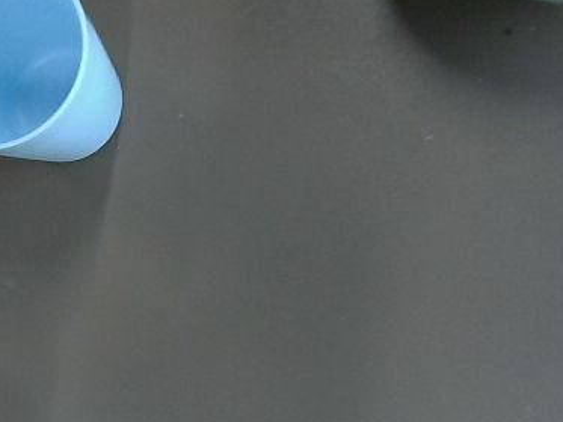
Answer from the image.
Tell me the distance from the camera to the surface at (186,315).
312 mm

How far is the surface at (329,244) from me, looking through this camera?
312 mm

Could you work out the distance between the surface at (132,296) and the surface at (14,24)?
127 mm

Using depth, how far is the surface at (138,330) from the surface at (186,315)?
24 mm

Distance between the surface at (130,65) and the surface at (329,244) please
125 mm

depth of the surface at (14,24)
289 mm

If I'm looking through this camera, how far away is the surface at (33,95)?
326 mm

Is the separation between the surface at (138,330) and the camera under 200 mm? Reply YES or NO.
NO

